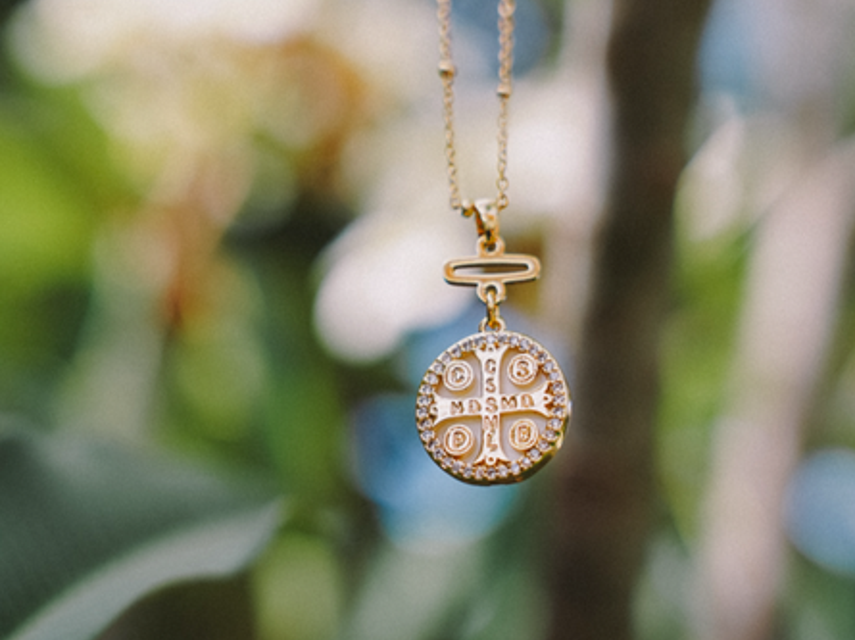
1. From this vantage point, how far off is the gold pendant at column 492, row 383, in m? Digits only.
0.145
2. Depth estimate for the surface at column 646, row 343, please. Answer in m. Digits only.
0.167
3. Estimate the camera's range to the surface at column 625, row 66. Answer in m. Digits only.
0.154
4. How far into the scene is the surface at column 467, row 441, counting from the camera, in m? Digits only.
0.143
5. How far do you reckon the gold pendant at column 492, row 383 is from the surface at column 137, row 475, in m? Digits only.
0.038
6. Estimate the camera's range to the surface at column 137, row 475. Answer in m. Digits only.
0.149
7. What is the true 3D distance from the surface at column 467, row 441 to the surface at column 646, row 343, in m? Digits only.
0.032
